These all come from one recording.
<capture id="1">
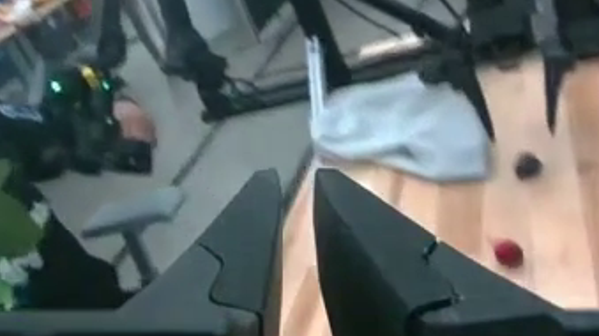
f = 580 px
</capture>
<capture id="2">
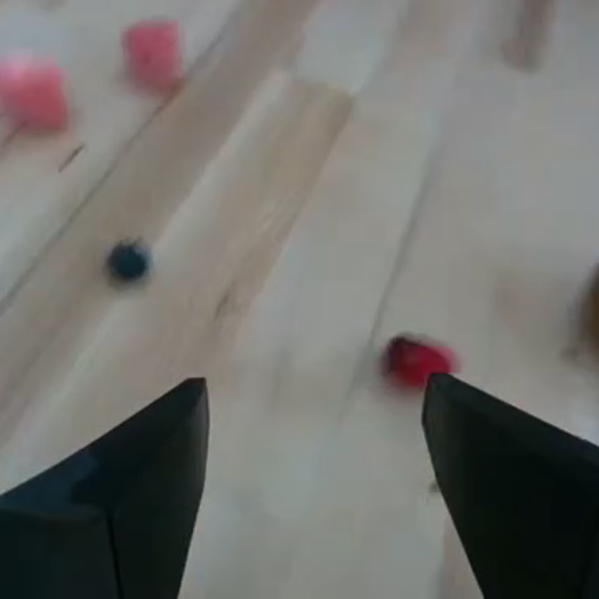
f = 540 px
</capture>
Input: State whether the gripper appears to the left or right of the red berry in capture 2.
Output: left
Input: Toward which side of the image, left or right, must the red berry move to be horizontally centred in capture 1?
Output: left
